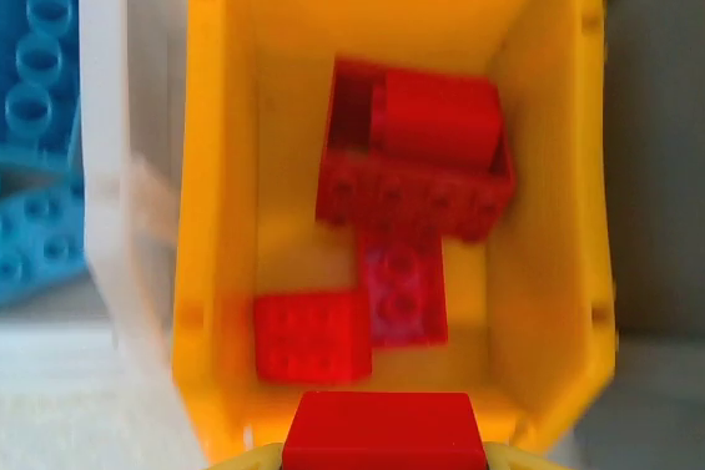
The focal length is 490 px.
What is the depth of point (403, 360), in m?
0.206
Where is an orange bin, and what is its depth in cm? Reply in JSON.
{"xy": [530, 349], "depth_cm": 16.7}
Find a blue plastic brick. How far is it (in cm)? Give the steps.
Pixel: (34, 225)
Opposite edges: (34, 191), (37, 291)
Apparent size = sqrt((37 - 34)^2 + (291 - 191)^2) = 100 px
True size: about 3.5 cm
Depth = focal length * true size / apparent size = 490 * 3.5 / 100 = 17.1 cm
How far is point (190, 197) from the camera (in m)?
0.125
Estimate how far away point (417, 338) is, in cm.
18.7
